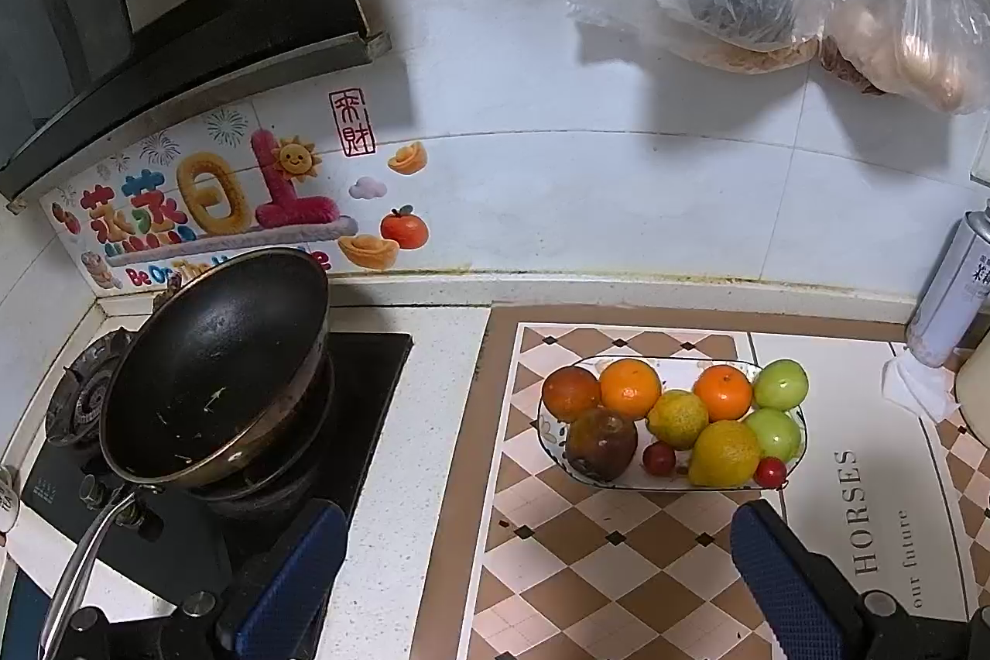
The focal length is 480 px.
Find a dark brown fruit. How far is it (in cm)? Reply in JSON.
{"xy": [603, 441], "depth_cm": 40.3}
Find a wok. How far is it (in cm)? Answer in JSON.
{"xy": [220, 367], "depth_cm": 48.7}
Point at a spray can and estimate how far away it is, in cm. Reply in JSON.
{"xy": [930, 329], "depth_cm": 47.0}
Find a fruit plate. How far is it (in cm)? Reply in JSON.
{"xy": [676, 371], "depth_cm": 49.9}
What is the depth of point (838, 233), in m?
0.477
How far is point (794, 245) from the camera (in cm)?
50.4
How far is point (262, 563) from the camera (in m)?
0.079
